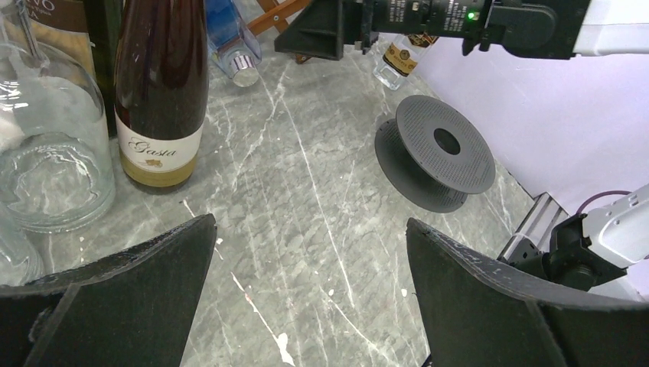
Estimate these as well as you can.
Vector, fingertips to the wine bottle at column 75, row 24, camera axes x right, y down, z forward, centimetres.
Answer:
(-18.5, -14.1, 10.2)
Work out the vector from the gripper's fingertips to the grey spool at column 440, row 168, giving x, y, z in centimetres along the camera axes x right, y down, z forward.
Answer:
(18.0, -4.3, 34.3)
